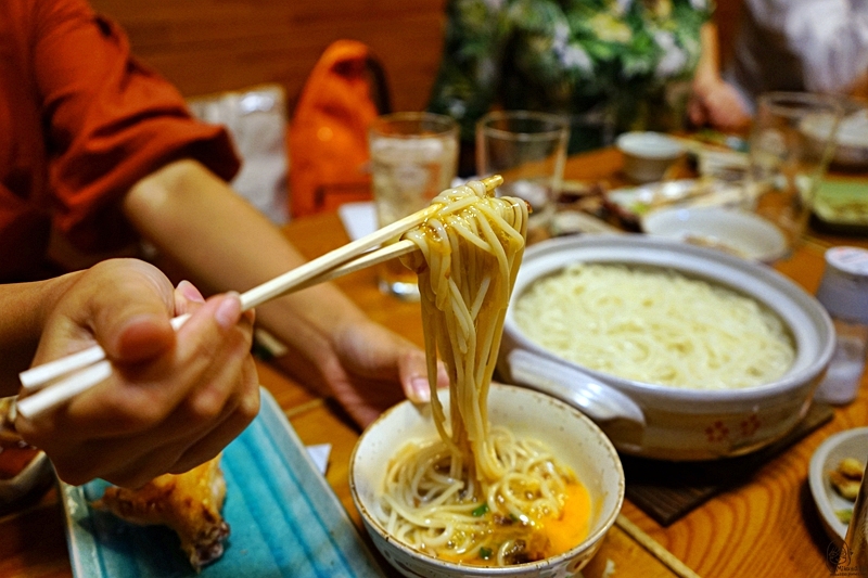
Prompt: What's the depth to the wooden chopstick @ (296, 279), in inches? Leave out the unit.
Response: 14.7

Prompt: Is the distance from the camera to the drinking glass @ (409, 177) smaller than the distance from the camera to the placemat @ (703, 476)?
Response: no

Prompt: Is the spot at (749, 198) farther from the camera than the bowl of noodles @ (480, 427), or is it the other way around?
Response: spot at (749, 198)

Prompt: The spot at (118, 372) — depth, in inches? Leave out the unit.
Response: 13.6

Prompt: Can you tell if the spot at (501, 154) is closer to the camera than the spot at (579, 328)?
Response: no

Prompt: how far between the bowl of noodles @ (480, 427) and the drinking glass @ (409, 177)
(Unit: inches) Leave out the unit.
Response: 12.9

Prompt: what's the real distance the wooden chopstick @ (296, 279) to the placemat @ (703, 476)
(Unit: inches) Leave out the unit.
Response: 11.7

